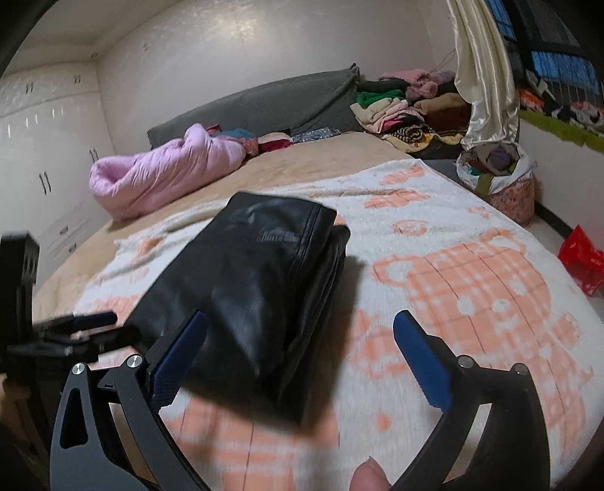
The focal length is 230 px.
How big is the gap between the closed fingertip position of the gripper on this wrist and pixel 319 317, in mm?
86

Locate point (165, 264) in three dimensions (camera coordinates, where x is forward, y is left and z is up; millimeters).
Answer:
(455, 303, -37)

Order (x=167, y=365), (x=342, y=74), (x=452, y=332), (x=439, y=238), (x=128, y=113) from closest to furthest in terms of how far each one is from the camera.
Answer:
(x=167, y=365) → (x=452, y=332) → (x=439, y=238) → (x=342, y=74) → (x=128, y=113)

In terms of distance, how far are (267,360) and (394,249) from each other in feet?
0.82

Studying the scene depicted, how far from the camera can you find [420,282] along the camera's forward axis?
252mm

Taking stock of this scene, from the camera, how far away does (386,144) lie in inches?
41.32

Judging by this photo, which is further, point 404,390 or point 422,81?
point 422,81

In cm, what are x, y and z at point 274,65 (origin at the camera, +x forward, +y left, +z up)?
(165.6, 24.7, 169.9)

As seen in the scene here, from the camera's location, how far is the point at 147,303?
212 millimetres

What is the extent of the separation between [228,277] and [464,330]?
24.1 cm

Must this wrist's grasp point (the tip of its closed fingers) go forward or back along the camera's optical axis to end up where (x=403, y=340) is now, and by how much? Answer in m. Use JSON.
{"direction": "back", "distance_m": 0.032}

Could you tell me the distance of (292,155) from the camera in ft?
4.06

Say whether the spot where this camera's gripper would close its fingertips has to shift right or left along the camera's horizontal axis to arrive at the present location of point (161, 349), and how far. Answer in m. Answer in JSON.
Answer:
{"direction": "left", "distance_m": 0.057}

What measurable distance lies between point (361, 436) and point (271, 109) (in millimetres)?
2131

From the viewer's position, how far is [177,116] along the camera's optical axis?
1.84m

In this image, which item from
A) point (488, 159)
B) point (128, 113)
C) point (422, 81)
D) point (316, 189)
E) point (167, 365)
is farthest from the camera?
point (128, 113)

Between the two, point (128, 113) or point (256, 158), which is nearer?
point (256, 158)

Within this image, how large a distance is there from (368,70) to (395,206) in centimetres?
202.5

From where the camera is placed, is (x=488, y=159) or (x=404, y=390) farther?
(x=488, y=159)

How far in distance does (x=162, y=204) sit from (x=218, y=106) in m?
1.34

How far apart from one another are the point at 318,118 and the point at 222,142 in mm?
936

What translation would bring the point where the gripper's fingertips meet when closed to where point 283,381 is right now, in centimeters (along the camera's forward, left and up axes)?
(1.8, 1.4, -6.0)

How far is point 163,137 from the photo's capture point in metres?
1.86

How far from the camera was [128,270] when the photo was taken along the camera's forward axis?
466mm

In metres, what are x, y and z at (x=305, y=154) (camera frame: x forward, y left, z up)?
(1.174, -0.026, 0.503)

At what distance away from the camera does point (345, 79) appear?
158.2cm

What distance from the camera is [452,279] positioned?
238 mm
